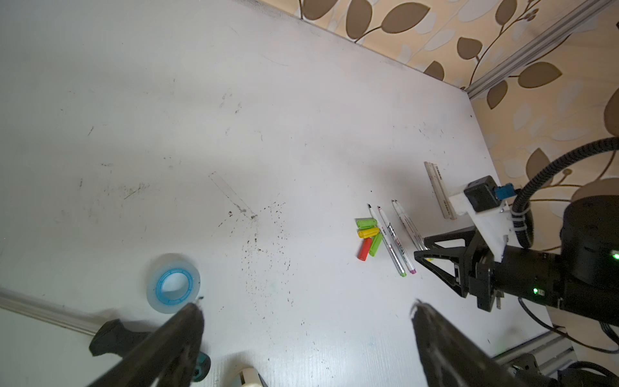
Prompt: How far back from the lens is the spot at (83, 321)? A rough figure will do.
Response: Roughly 212 millimetres

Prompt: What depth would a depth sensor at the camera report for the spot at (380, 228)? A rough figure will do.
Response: Roughly 401 millimetres

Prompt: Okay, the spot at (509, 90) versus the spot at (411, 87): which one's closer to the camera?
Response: The spot at (411, 87)

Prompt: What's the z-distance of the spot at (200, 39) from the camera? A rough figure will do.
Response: Roughly 371 millimetres

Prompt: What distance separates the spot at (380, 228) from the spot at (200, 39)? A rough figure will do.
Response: Roughly 446 millimetres

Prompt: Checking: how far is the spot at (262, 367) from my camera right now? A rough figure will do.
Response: Roughly 264 millimetres

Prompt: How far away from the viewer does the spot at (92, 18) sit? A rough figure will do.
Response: Roughly 307 millimetres

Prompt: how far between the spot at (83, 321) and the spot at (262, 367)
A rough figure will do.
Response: Roughly 192 millimetres

